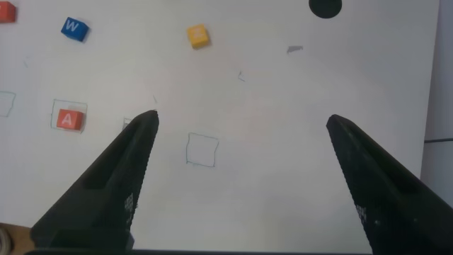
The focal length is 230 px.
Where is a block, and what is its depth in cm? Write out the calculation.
Pixel: (74, 29)
Opposite edges: (71, 37), (79, 21)
Size in the image = √((79 - 71)² + (37 - 21)²) = 18 px
Actual size ≈ 3.1 cm
Depth = focal length × actual size / size in the image = 230 × 3.1 / 18 = 39.6 cm
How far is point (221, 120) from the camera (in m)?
0.382
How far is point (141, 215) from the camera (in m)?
0.364
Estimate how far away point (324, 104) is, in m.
0.387
